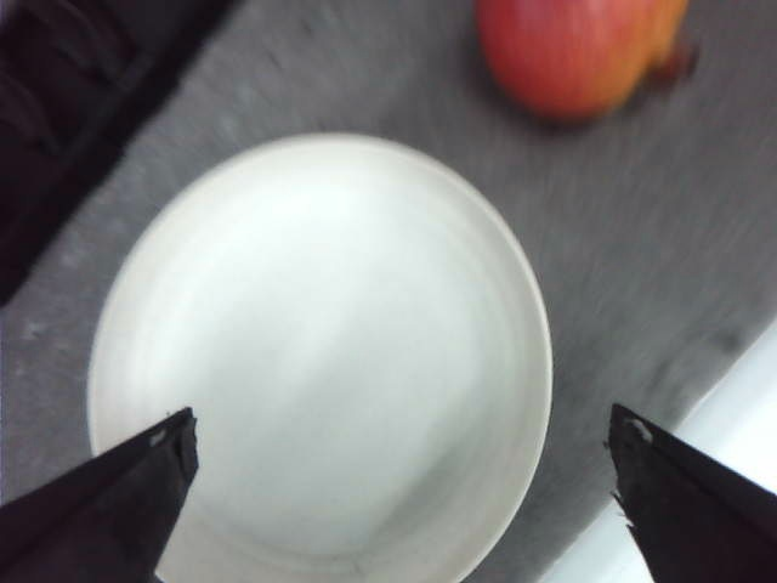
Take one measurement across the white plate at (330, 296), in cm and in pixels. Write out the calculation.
Actual size ≈ 20.3 cm
Edges: (92, 358), (550, 358)
Apparent size = 550 − 92 = 458 px
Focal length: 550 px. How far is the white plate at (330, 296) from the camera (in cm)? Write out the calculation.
Depth = focal length × actual size / apparent size = 550 × 20.3 / 458 = 24.4 cm
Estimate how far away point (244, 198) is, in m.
0.265
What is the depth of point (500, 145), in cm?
25.8
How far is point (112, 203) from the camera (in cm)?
30.1
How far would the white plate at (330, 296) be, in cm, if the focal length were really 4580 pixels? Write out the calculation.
Depth = focal length × actual size / apparent size = 4580 × 20.3 / 458 = 203.0 cm
